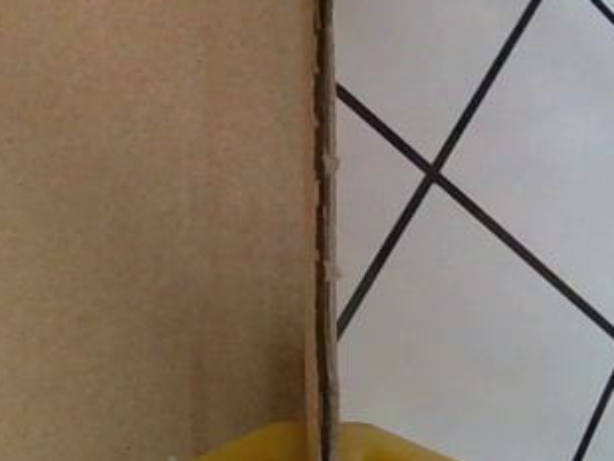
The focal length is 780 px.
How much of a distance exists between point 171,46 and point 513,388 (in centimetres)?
15.8

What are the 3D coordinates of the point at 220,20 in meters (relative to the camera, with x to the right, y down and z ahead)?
(-0.021, -0.050, 0.184)

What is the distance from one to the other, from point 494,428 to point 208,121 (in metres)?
0.142

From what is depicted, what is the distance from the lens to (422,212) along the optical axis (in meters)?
0.249

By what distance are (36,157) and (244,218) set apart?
4.8 centimetres

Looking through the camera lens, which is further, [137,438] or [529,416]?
[529,416]

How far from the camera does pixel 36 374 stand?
17.0 cm

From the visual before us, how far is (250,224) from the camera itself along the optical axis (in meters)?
0.182

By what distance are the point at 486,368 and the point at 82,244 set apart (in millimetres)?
141

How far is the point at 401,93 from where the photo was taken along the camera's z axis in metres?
0.248

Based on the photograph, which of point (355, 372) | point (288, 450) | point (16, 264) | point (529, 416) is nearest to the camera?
point (288, 450)

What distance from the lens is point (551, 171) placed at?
0.272 meters

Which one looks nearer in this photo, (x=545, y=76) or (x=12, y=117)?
(x=12, y=117)

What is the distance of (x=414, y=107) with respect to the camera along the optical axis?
0.821 ft

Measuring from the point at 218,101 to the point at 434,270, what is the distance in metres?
0.100

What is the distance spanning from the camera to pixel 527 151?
268 mm

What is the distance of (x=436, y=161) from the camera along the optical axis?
25.2 centimetres

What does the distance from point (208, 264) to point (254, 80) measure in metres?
0.045

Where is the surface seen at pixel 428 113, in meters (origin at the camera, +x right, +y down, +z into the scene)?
(0.040, -0.038, 0.252)

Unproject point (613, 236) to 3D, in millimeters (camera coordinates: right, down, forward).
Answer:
(110, 2, 282)

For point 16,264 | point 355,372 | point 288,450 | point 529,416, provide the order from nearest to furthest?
point 288,450, point 16,264, point 355,372, point 529,416

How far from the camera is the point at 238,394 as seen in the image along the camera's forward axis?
0.179 m
